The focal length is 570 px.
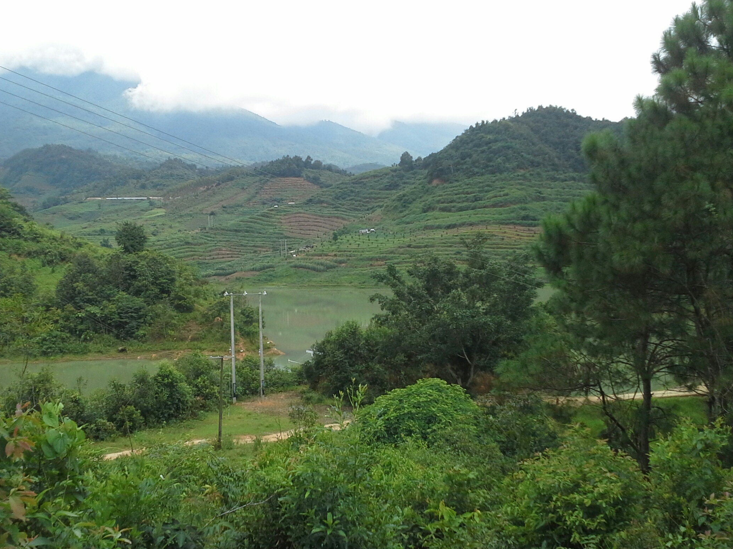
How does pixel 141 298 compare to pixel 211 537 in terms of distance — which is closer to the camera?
pixel 211 537

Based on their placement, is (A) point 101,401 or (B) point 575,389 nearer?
(B) point 575,389

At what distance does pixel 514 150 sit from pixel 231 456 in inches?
1799

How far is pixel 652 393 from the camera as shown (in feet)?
32.2

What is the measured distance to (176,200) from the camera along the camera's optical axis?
198 feet

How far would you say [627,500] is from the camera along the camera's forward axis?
3.34m

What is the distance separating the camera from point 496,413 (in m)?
8.32

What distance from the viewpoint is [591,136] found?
684cm

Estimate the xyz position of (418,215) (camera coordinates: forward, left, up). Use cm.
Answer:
(4533, -409, 473)

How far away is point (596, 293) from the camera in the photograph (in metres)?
6.65

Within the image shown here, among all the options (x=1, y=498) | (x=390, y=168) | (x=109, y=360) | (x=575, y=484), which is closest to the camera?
(x=1, y=498)

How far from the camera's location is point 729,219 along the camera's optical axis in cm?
540

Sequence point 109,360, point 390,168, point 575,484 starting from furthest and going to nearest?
1. point 390,168
2. point 109,360
3. point 575,484

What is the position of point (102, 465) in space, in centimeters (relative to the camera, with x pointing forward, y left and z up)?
(295, 141, -102)

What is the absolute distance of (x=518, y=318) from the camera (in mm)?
14396

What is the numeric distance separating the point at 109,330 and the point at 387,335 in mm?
13418

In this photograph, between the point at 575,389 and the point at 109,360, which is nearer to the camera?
the point at 575,389

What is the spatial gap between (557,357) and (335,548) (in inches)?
220

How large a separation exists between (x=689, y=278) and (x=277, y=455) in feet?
15.7

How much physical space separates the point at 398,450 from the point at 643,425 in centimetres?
295

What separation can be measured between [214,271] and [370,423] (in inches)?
1364

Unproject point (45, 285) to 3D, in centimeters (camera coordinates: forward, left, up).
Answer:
(2415, 1414, -50)

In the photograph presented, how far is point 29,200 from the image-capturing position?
235 feet
